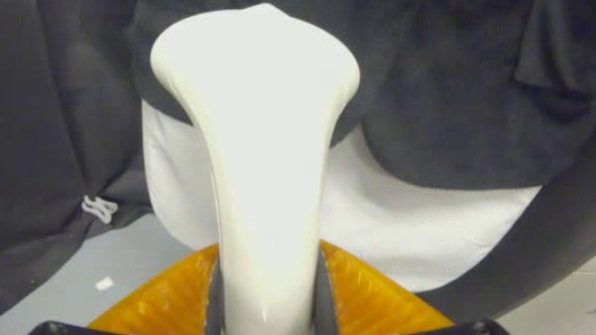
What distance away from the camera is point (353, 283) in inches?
4.43

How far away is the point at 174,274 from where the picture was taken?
4.46 inches

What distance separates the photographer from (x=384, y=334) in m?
0.084

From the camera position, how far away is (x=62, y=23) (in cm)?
53.9

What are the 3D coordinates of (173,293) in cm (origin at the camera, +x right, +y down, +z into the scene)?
(-3.7, 4.7, 10.3)

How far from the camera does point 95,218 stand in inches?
27.70

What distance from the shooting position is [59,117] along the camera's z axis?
2.094ft

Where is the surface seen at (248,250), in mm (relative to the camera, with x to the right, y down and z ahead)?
(-15, 31, 113)

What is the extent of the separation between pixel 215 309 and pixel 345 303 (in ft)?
0.124

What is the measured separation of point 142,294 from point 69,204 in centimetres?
77.8

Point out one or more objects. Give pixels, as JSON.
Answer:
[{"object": "white torso form", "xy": [413, 220]}, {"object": "white garment steamer", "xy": [261, 165]}]

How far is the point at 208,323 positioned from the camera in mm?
89

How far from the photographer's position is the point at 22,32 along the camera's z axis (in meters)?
0.496

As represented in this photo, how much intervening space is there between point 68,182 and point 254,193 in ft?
2.538
